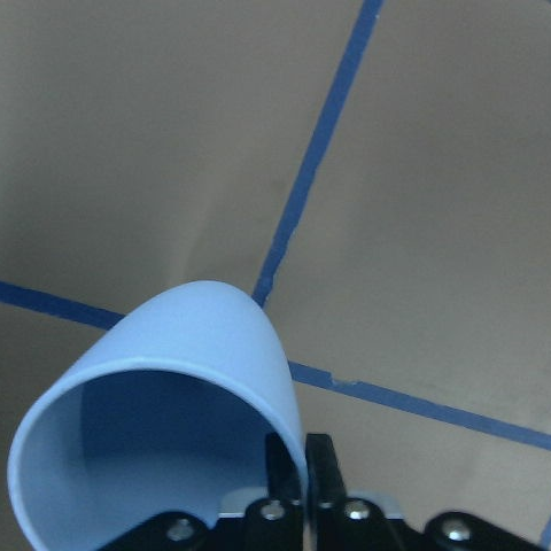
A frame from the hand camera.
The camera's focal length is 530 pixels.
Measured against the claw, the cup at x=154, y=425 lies left.
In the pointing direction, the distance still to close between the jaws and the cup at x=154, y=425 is 1.8 in.
